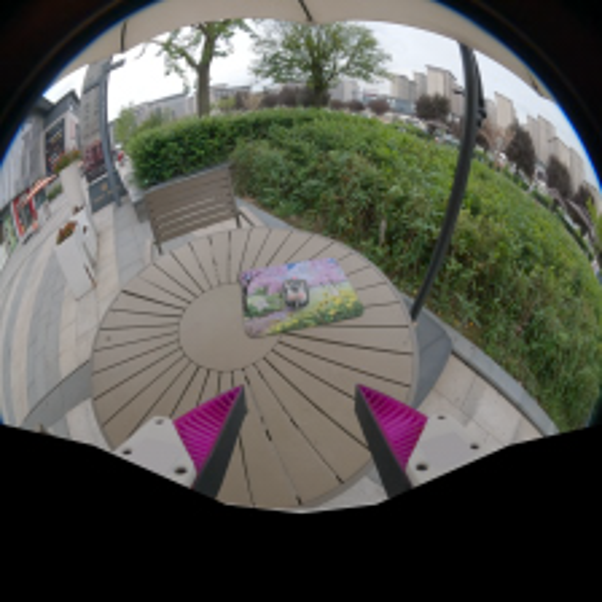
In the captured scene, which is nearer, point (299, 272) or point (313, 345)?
point (313, 345)

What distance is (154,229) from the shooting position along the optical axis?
103.5cm

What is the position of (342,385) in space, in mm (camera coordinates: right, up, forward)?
(76, -158, 410)

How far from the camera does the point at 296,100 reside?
152.93 inches

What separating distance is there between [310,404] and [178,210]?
115.5 centimetres

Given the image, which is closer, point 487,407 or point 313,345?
point 313,345

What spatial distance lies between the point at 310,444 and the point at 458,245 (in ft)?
5.05

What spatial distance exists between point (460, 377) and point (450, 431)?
1.55 metres

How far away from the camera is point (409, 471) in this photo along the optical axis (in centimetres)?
6.2

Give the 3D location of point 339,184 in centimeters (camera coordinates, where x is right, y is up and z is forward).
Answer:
(35.7, 107.4, 197.3)

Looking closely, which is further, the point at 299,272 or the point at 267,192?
the point at 267,192

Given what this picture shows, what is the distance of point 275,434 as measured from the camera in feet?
1.15

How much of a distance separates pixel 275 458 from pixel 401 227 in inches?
67.17

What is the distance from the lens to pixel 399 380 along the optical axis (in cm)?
41.1

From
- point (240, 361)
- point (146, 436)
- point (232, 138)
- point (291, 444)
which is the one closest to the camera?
point (146, 436)

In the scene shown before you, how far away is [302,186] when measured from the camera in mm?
2268

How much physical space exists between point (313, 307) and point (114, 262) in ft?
8.83

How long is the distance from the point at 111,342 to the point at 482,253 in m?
1.91

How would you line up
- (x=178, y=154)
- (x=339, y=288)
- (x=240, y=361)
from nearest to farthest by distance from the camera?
(x=240, y=361) < (x=339, y=288) < (x=178, y=154)

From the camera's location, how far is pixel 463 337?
1.37 m

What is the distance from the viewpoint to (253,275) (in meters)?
0.62

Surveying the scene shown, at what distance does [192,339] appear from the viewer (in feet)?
1.56

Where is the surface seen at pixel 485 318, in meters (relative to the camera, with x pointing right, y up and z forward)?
(1.295, -0.129, 1.272)
